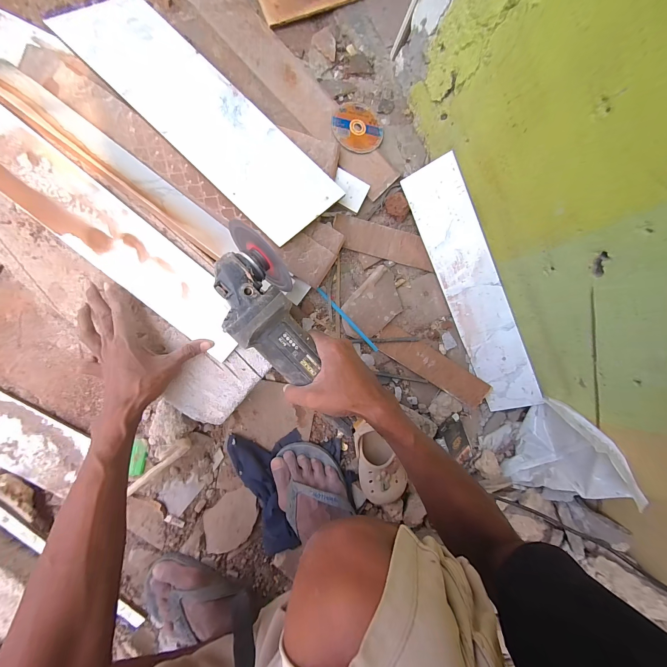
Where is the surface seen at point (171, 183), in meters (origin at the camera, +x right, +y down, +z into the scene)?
(-0.256, -0.237, 0.462)

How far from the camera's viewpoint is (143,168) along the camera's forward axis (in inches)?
17.31

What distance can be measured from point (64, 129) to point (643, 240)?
28.66 inches

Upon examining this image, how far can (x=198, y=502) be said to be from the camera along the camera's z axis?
20.40 inches

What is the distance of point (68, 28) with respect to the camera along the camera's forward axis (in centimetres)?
44.4

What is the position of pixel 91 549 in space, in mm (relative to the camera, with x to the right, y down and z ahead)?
(-220, 197, 266)

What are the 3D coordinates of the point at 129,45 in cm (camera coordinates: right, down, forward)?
(-32.7, -46.2, 46.8)

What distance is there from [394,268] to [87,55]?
0.596 m

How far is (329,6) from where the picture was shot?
0.534 m

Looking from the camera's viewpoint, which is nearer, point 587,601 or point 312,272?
point 587,601

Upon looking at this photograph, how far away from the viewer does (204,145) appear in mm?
458

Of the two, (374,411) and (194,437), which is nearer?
(374,411)

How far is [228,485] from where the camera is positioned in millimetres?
526

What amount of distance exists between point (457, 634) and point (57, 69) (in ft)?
2.539

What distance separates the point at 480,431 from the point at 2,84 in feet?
3.027

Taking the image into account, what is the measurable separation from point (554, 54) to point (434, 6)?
0.723 feet

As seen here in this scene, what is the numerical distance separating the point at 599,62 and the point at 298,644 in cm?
52.9

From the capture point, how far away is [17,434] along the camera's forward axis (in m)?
0.471

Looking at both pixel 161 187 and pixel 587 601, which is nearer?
pixel 587 601

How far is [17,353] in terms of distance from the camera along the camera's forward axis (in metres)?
0.486

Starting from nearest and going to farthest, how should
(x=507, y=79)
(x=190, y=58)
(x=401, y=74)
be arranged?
1. (x=507, y=79)
2. (x=190, y=58)
3. (x=401, y=74)

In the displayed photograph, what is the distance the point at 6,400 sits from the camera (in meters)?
0.467

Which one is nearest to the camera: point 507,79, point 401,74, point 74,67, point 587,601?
point 587,601
